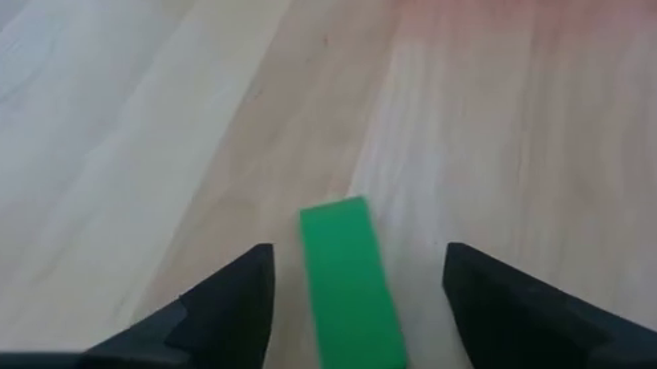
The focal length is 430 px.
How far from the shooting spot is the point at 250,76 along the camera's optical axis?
149 millimetres

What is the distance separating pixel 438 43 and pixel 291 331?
4.00 inches

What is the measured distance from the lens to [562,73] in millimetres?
128

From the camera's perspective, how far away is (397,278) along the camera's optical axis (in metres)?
0.105

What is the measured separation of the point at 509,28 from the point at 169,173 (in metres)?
0.119

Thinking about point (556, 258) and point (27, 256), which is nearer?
point (556, 258)

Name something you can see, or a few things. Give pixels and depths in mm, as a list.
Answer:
- green eraser (352,295): 102 mm

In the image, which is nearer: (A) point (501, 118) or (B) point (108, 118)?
(A) point (501, 118)

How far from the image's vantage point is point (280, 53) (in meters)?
0.153

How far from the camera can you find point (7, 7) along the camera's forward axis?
7.92 inches

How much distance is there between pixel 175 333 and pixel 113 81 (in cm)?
12.9

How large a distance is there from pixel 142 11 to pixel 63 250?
0.108 m

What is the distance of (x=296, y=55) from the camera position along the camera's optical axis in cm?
15.1

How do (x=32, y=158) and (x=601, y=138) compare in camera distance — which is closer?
(x=601, y=138)

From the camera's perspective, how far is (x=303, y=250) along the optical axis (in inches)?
4.42

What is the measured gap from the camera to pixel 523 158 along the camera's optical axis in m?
0.116

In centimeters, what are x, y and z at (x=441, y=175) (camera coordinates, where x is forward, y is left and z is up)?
(11.7, -3.1, 0.2)

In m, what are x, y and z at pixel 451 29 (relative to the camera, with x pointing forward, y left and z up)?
(0.145, -0.041, 0.052)
